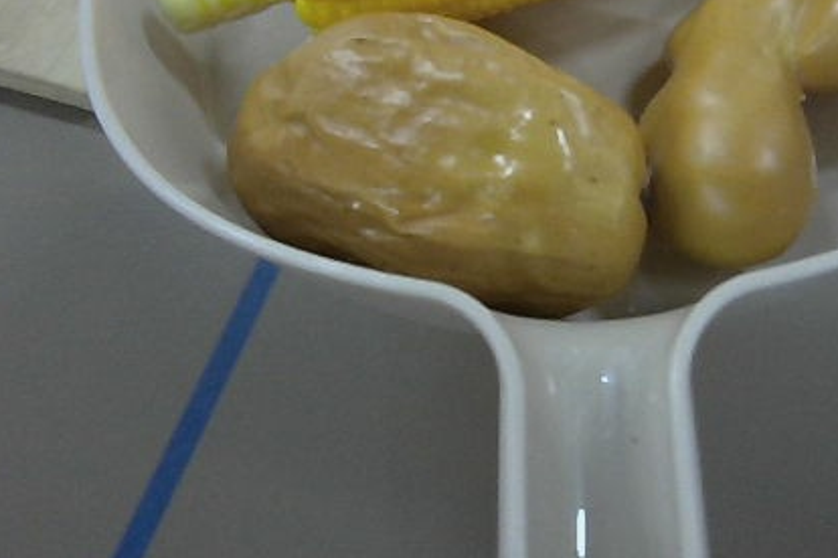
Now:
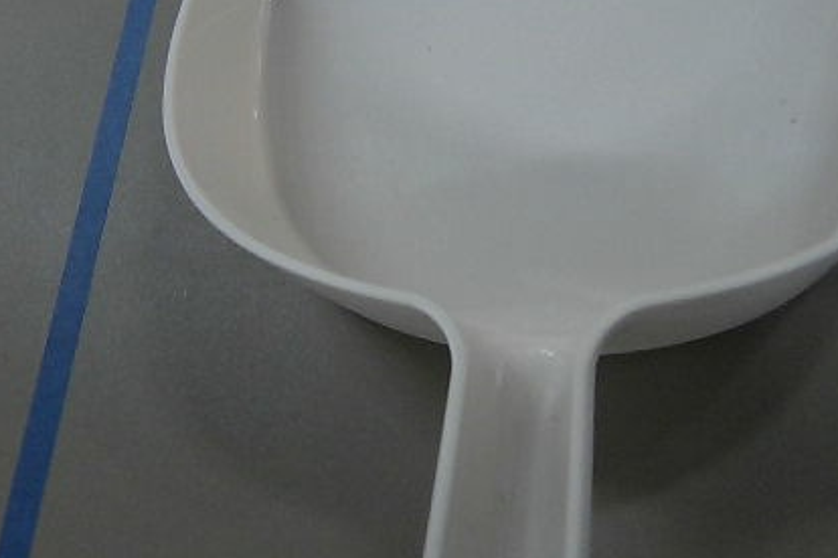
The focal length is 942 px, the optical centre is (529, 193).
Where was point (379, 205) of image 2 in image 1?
hidden
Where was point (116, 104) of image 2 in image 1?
hidden
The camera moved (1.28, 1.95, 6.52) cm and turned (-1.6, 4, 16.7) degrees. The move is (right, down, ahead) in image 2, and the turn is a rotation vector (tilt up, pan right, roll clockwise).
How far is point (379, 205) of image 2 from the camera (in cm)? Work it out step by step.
Match in image 1: hidden, so can't triangulate
Depth by eye ≈ 28.9 cm
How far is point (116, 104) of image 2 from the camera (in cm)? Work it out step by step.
Match in image 1: hidden, so can't triangulate
Depth by eye ≈ 32.4 cm
